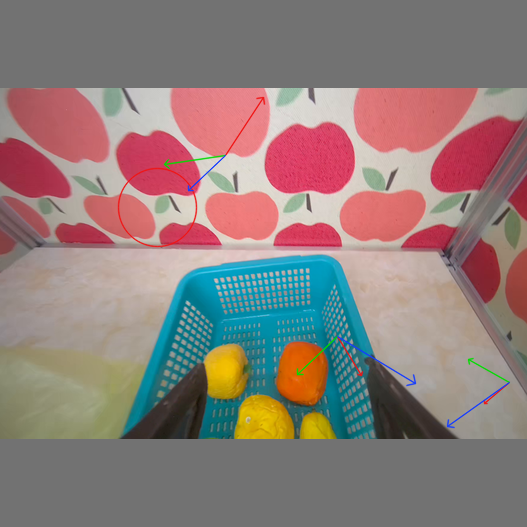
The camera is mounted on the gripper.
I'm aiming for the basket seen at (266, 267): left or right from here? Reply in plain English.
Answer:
Going by the photo, left.
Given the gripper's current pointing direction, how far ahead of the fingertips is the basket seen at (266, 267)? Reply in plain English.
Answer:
Looks like 236mm.
